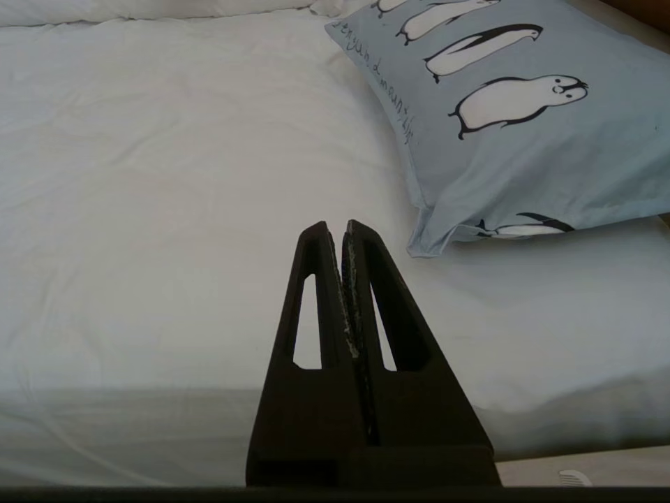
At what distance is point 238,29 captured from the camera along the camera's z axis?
3.267 feet

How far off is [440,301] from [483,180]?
0.123m

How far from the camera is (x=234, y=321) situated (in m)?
0.419

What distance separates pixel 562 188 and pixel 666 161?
0.302 feet

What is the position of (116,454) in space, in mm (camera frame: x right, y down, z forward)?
(-203, 188, 402)

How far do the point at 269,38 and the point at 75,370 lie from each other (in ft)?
2.654

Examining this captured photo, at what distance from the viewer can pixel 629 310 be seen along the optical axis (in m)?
0.442

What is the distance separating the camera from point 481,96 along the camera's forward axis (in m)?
0.445

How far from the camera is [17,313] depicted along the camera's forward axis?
1.356 feet

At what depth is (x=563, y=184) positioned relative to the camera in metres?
0.405

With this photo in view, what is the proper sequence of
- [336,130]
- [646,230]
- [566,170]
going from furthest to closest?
[336,130] → [646,230] → [566,170]

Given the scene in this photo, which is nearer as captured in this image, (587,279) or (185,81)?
(587,279)

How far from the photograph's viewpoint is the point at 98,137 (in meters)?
0.653

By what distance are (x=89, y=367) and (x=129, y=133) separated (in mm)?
404

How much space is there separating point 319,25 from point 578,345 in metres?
0.879

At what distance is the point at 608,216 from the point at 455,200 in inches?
5.67

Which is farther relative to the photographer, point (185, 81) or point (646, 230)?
point (185, 81)

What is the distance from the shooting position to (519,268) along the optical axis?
1.548 ft

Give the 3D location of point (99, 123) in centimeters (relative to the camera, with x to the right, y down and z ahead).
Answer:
(-37.3, -20.3, 68.7)

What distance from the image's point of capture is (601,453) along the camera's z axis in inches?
16.34

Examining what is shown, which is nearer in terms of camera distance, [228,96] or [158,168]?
[158,168]

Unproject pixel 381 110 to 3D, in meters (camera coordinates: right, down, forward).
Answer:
(0.072, -0.224, 0.719)

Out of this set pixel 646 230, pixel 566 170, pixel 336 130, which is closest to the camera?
pixel 566 170
